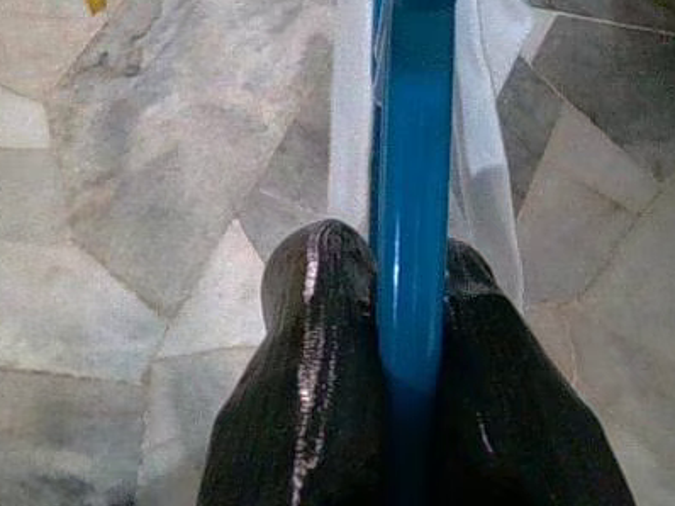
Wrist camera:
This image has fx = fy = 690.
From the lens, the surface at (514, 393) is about 6.1 cm away.
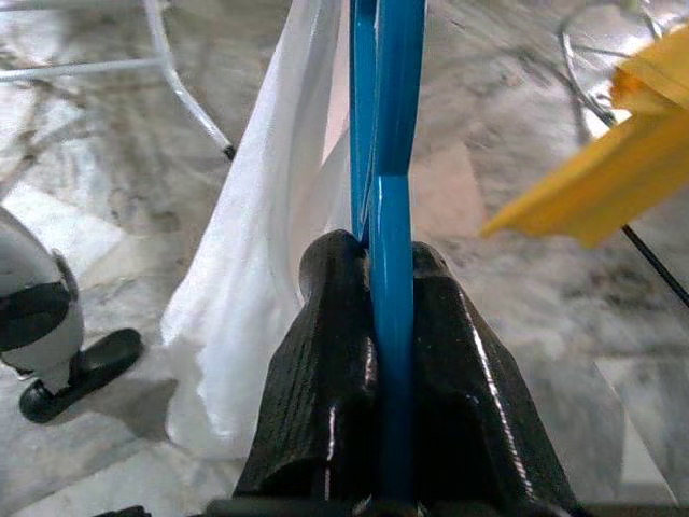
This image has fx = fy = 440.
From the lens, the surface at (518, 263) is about 104.0 cm away.
